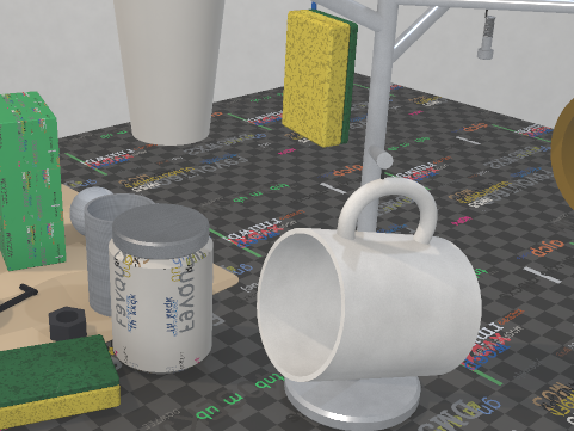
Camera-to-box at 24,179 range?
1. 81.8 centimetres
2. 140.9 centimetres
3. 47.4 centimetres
1.
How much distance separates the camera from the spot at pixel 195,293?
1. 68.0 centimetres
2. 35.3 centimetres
1.
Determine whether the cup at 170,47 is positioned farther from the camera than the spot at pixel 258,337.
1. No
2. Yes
1.
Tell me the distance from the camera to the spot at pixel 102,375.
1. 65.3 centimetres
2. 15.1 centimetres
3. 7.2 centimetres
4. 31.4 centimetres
1.
